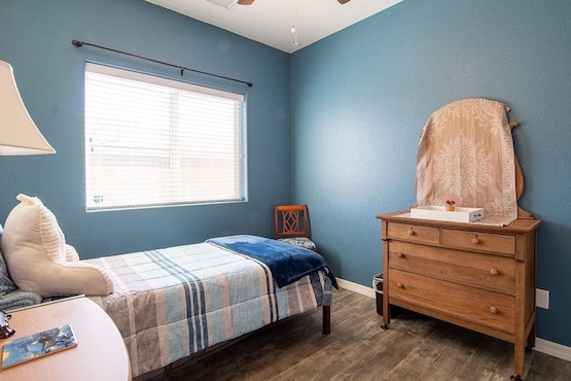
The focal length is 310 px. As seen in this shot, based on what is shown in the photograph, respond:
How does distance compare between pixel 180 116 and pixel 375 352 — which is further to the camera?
pixel 180 116

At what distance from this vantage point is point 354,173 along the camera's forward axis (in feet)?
10.6

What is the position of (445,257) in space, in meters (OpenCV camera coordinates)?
(1.11, 0.46, 2.08)

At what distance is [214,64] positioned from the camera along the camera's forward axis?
3244mm

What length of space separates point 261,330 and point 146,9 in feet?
9.81

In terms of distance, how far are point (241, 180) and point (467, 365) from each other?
2670mm

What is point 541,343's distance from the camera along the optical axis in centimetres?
210

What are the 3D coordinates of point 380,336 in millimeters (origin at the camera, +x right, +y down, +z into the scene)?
(725, 1107, 2343)

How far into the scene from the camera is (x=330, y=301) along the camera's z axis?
2.35 meters

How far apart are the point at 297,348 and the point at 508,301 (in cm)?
139

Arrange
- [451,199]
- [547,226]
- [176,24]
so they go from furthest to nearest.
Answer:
[176,24]
[451,199]
[547,226]

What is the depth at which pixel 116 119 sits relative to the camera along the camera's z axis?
275 cm

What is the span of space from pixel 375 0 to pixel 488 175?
183 centimetres

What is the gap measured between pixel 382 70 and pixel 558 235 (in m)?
1.96

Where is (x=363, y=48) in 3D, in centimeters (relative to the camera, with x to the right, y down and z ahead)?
(81, -146, 308)

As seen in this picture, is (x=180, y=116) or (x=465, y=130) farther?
(x=180, y=116)

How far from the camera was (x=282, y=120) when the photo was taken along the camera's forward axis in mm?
3863

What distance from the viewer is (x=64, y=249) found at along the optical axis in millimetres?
1723

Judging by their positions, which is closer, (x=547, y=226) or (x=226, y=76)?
(x=547, y=226)

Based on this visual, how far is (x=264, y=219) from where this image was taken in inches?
147

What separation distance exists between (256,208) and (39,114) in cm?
214

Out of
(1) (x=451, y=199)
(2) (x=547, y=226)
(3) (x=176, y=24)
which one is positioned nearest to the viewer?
(2) (x=547, y=226)

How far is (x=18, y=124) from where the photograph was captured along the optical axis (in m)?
0.95
